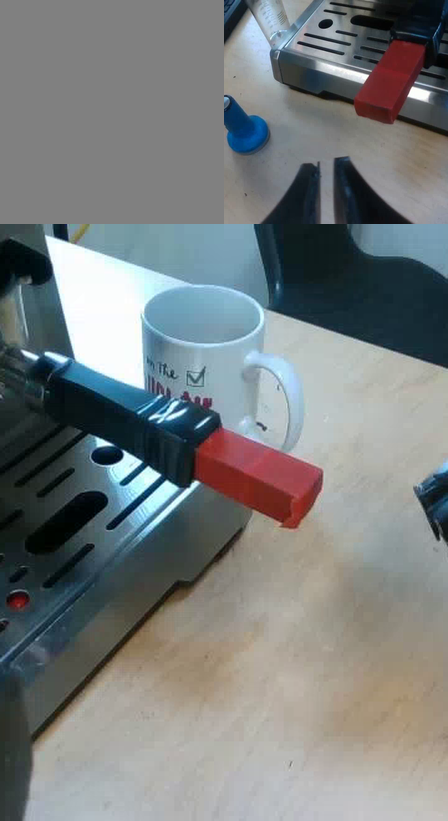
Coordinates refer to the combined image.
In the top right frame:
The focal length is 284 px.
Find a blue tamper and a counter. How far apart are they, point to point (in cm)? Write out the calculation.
Blue tamper: pixel (243, 126), depth ~ 32.1 cm
Counter: pixel (308, 135), depth ~ 33.6 cm
Offset across the image ~ 7.3 cm
Depth offset = 33.6 - 32.1 = 1.5 cm
Total distance = sqrt(offset across the image**2 + depth offset**2) = sqrt(7.3**2 + 1.5**2) = 7.5 cm
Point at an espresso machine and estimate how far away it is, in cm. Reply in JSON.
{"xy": [322, 70], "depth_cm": 31.9}
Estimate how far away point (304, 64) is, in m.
0.330
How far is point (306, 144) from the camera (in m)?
0.330
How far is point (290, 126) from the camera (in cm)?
35.1
